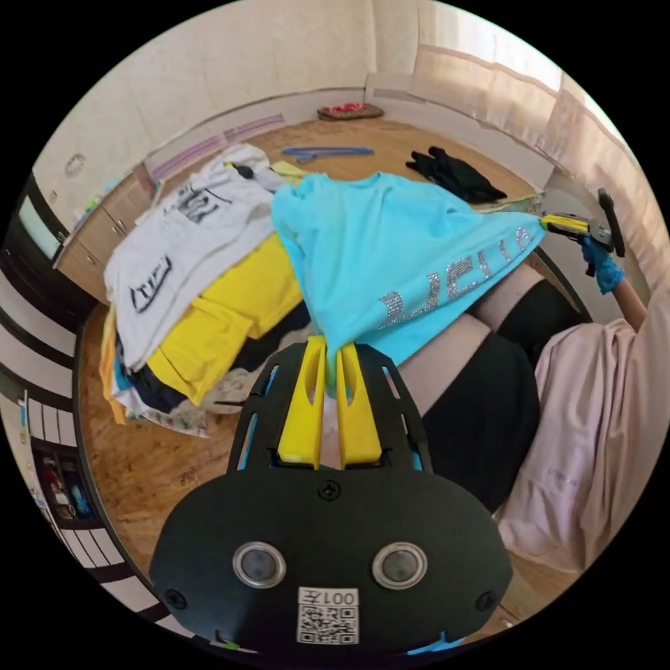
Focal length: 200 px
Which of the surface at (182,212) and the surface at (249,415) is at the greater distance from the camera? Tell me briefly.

The more distant is the surface at (182,212).

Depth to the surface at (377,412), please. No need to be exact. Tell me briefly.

About 76 millimeters from the camera.

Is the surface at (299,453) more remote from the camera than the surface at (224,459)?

no

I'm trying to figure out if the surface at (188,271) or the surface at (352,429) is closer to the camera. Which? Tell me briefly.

The surface at (352,429) sits closer.

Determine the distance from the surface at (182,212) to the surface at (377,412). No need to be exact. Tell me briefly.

Somewhere around 766 millimeters.

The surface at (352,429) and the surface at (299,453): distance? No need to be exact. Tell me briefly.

It's about 22 millimeters.

